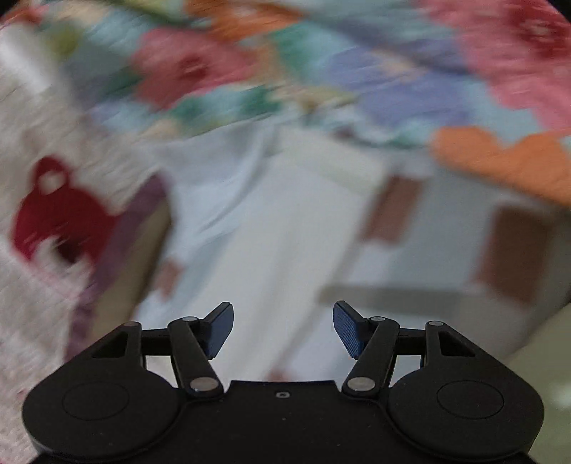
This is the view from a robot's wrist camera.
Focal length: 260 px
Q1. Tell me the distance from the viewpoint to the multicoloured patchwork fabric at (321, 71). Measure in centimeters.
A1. about 22.6 centimeters

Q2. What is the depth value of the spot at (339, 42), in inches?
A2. about 7.5 inches

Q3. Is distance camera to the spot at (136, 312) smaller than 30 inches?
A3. yes

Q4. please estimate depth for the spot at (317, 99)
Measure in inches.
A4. about 9.8 inches

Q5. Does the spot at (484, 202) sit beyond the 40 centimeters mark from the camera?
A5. no

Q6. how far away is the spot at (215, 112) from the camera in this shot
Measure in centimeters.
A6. about 29.7 centimeters

